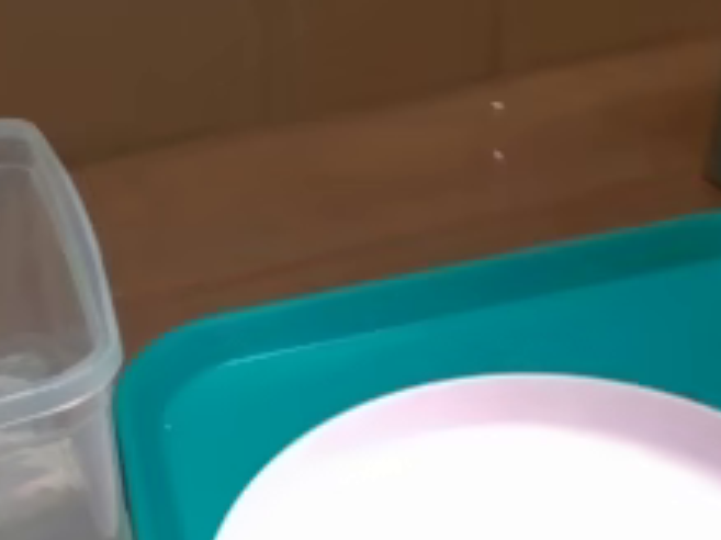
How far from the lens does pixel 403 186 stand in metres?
0.552

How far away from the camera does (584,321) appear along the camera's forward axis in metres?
0.435

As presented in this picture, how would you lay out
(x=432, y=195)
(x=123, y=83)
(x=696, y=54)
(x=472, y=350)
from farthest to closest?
(x=696, y=54), (x=123, y=83), (x=432, y=195), (x=472, y=350)

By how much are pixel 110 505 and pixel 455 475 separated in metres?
0.116

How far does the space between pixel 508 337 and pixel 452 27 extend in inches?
10.71

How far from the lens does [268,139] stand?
61.0 cm

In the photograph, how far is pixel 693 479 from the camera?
33.4cm

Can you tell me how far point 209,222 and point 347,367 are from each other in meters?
0.148

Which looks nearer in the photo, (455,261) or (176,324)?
(176,324)

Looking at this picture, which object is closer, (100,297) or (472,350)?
(100,297)

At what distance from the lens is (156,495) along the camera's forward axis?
35.1 centimetres

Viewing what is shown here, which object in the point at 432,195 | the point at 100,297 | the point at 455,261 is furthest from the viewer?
the point at 432,195

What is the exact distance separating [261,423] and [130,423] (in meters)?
0.048

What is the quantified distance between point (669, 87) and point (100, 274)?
0.456 m

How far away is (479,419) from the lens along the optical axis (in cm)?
35.6

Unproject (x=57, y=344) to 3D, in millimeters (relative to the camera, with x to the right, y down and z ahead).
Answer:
(-109, 27, 373)

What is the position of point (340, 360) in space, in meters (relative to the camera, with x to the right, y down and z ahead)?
(-0.009, 0.035, 0.419)

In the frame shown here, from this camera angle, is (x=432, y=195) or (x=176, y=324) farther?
(x=432, y=195)

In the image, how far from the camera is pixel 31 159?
1.165 ft

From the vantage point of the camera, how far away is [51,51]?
1.850 feet

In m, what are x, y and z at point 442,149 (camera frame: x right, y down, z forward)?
(0.042, -0.064, 0.588)

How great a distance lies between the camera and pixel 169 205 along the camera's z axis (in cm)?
54.7

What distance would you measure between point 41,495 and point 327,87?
405 mm
